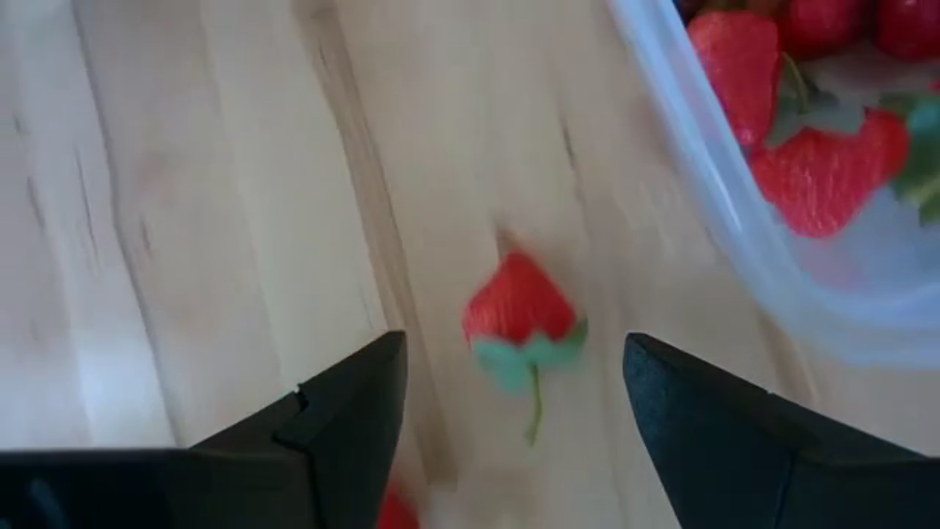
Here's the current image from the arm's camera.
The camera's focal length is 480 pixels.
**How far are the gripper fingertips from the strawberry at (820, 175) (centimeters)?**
My estimate: 9.0 centimeters.

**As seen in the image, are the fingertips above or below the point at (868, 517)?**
In the image, the fingertips are above the point at (868, 517).

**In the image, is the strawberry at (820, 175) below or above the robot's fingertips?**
In the image, the strawberry at (820, 175) is above the robot's fingertips.

